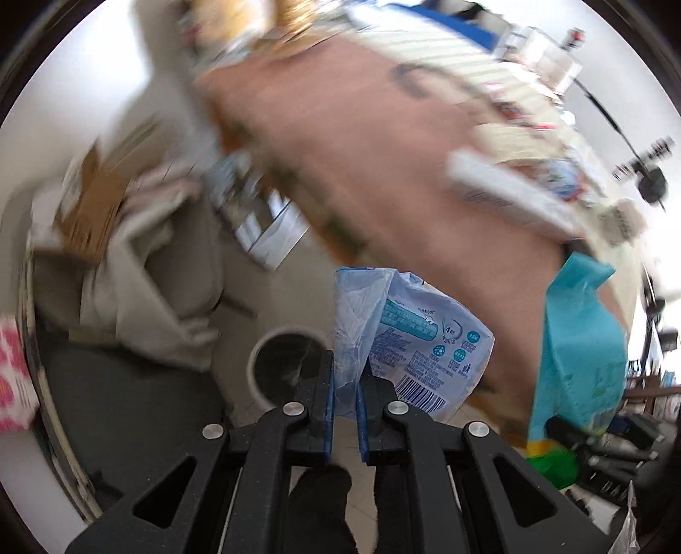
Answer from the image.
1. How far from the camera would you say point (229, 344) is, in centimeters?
Its depth is about 92.6 cm.
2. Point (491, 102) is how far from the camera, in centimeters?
I'd estimate 34.0 cm.
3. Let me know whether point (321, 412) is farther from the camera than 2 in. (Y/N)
Y
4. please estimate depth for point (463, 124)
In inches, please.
That's 12.3 in.
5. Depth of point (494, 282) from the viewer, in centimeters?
About 25.4 cm from the camera.
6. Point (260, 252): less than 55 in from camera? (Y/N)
Y
